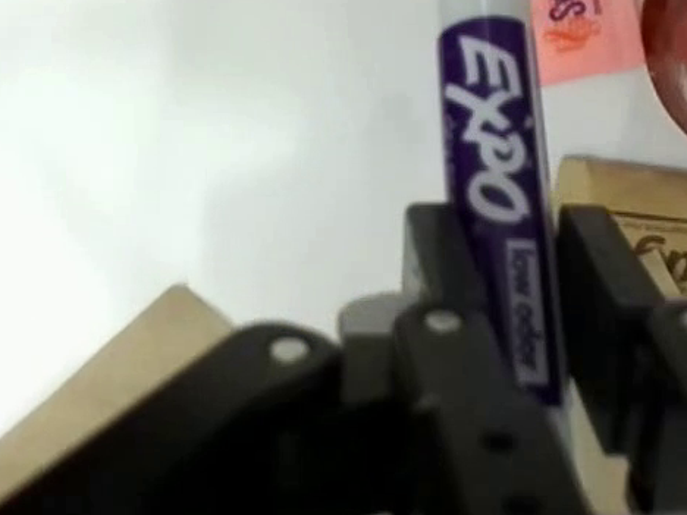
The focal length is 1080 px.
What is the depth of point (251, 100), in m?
0.32
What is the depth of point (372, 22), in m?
0.31
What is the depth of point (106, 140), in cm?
32.2
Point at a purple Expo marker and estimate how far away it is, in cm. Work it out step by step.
Pixel: (491, 113)
Endpoints: (442, 132), (541, 124)
Span in pixels = √((541 − 442)² + (132 − 124)²) = 99 px
Real span ≈ 1.5 cm
Depth = focal length × real span ÷ span in pixels = 1080 × 1.5 ÷ 99 = 16.4 cm
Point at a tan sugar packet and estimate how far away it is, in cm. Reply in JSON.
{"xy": [677, 214], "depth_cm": 31.6}
